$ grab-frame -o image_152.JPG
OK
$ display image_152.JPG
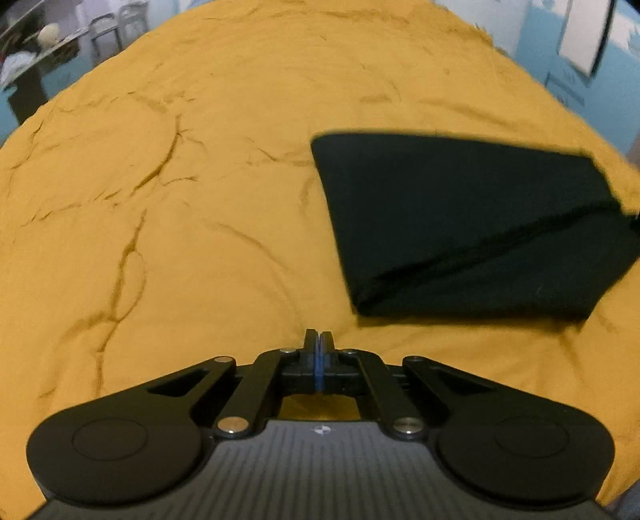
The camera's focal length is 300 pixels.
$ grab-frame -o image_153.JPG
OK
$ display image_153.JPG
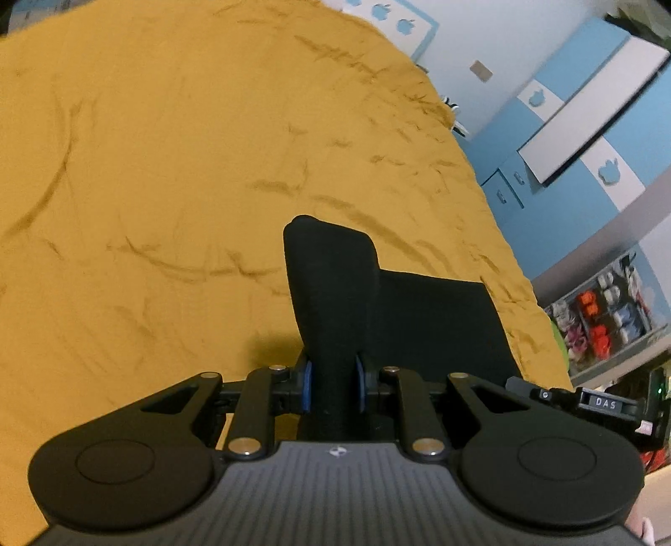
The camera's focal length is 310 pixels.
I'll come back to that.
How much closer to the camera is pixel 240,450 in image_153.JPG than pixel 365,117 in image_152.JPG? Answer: 28.8 cm
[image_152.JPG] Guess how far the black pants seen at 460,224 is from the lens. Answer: approx. 20.7 cm
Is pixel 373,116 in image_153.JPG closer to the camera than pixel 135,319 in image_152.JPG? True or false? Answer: false
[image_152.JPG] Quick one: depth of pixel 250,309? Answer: approx. 17.3 cm
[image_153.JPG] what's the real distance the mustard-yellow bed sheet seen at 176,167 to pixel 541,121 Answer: approx. 207.5 cm
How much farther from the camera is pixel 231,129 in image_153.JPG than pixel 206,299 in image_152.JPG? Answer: 22.5 cm
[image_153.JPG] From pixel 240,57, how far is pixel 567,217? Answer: approx. 163.7 cm
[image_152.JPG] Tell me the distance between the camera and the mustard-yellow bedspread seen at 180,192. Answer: approx. 25.9 cm
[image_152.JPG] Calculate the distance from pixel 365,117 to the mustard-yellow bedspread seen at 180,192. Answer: approx. 24.4 cm
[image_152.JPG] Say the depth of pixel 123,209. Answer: approx. 24.5 cm
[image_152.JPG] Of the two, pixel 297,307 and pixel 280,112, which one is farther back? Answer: pixel 280,112
